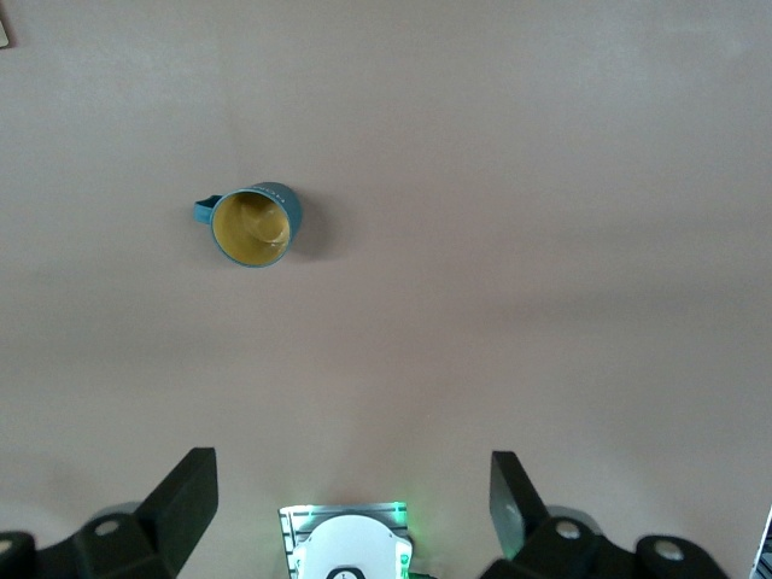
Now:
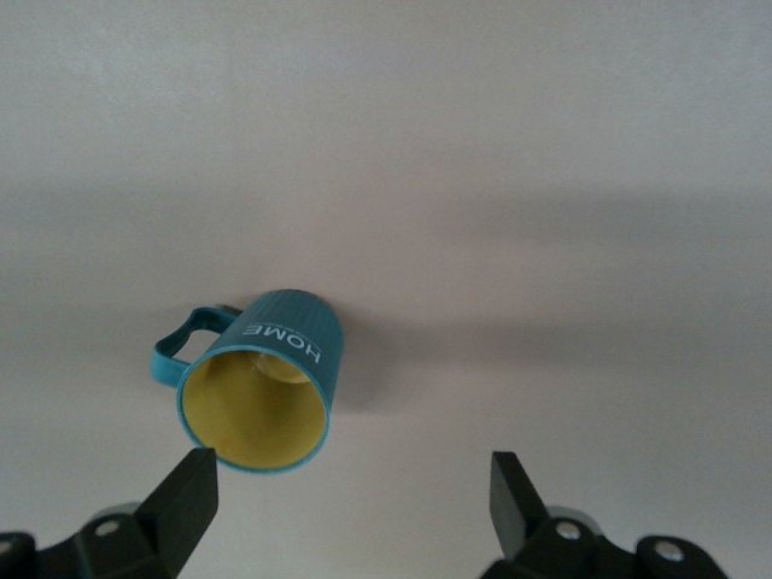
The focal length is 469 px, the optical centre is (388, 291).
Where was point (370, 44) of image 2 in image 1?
[297, 34]
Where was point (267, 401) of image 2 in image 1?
[260, 248]
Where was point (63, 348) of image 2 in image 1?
[133, 235]
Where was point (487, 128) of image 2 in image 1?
[366, 74]
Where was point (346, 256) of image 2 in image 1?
[298, 158]
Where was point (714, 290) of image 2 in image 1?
[513, 157]
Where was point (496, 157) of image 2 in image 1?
[374, 90]
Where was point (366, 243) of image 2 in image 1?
[308, 148]
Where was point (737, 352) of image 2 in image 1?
[535, 195]
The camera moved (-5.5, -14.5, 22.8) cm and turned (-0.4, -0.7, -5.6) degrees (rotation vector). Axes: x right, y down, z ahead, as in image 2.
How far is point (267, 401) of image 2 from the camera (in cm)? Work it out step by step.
In image 1: (260, 248)
Lens distortion: small
Corrected for the turn = (260, 248) rotated by (0.4, 0.7, 5.6) degrees = (271, 233)
Disparity in y = 233 - 401 = -168 px
Pixels from centre = 233 - 291 = -58 px
Depth = (focal length · move down - pixels from centre · move ahead) / disparity = (469 · (-14.5) - (-58) · 22.8) / (-168) = (-6800.5 - (-1322.4)) / (-168) = -5478.1 / (-168) = 32.6 cm
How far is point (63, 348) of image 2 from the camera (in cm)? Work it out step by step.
In image 1: (133, 235)
Lens distortion: small
Corrected for the turn = (133, 235) rotated by (0.4, 0.7, 5.6) degrees = (147, 208)
Disparity in y = 208 - 348 = -140 px
Pixels from centre = 208 - 291 = -83 px
Depth = (focal length · move down - pixels from centre · move ahead) / disparity = (469 · (-14.5) - (-83) · 22.8) / (-140) = (-6800.5 - (-1892.4)) / (-140) = -4908.1 / (-140) = 35.1 cm
